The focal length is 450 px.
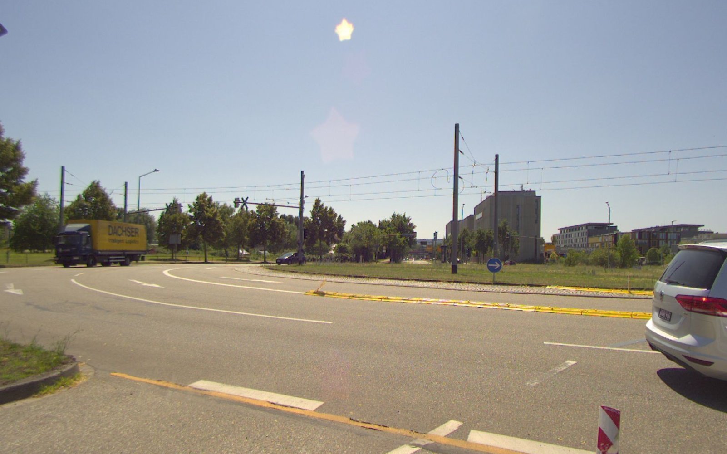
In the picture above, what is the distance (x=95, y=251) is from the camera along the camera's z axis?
35759 millimetres

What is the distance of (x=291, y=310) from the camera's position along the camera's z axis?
9.67m

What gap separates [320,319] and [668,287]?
5.64 meters

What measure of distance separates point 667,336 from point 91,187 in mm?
63187

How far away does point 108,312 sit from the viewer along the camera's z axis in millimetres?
9193

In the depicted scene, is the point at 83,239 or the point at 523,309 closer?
the point at 523,309

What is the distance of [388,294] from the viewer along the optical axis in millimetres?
12480

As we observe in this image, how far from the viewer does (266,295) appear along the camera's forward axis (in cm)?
1242

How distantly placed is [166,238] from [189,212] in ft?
22.9

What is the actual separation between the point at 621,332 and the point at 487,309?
18.3 ft

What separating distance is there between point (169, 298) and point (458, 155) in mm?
20073

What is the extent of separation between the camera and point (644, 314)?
474 centimetres

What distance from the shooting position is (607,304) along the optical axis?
16.4 feet

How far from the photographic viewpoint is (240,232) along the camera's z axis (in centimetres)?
7417

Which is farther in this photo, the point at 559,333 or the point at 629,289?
the point at 559,333

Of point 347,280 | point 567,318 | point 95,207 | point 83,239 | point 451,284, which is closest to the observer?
point 567,318

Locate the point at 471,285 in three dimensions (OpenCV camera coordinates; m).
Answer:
(3.90, 2.03, 16.19)

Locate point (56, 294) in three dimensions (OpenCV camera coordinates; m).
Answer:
(-8.63, 1.82, 12.27)

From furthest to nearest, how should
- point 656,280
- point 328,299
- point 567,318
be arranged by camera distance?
point 328,299 → point 567,318 → point 656,280

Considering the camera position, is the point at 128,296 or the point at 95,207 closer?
the point at 128,296

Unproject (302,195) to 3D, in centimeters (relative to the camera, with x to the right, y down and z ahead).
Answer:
(-590, -289, 4256)

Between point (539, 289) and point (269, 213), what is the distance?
57.0 m

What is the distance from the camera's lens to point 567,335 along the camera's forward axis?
7465mm
